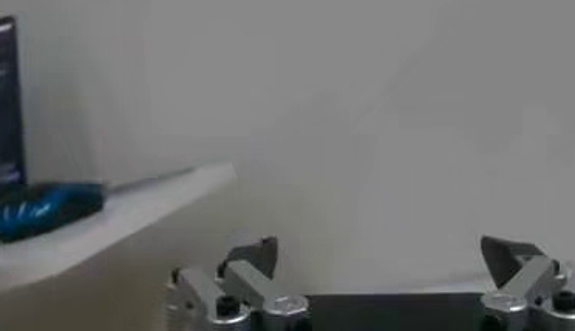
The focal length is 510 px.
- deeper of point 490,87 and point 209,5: point 209,5
